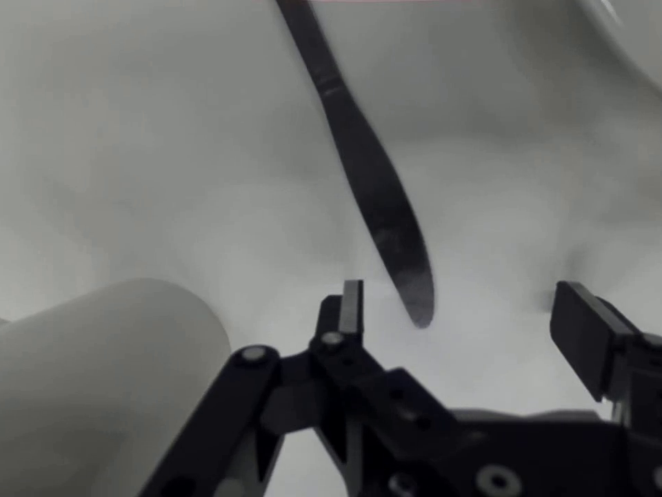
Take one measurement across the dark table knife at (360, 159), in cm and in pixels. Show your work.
Actual span: about 1.5 cm
Endpoints: (343, 167), (383, 149)
Span in pixels = sqrt((383 - 343)^2 + (167 - 149)^2) = 44 px
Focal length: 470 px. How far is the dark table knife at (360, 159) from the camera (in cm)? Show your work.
Depth = focal length * actual span / span in pixels = 470 * 1.5 / 44 = 16.0 cm
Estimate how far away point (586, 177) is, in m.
0.154
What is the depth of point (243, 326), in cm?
18.8
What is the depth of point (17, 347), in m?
0.127
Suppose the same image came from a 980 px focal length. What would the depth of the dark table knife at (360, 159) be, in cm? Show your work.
Depth = focal length * actual span / span in pixels = 980 * 1.5 / 44 = 33.4 cm
